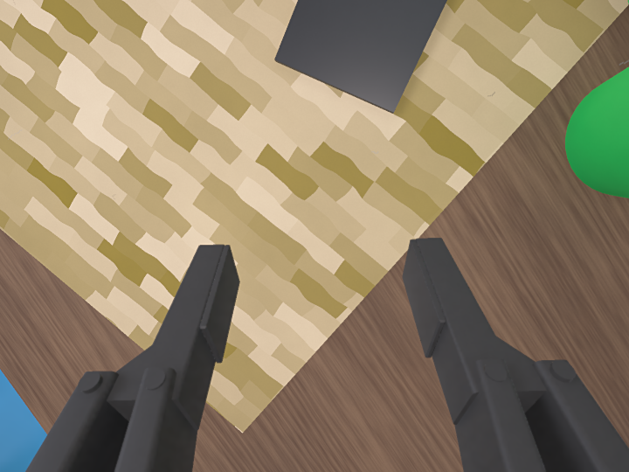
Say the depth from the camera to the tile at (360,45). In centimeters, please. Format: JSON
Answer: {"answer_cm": 16.8}
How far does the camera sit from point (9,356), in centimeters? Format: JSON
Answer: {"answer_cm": 22.9}
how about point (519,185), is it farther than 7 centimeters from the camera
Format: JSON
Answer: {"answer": true}
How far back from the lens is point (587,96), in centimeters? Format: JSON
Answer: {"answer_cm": 15.8}
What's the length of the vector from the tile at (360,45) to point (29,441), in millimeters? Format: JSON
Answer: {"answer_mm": 1844}
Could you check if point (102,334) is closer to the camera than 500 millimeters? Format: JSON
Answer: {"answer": true}
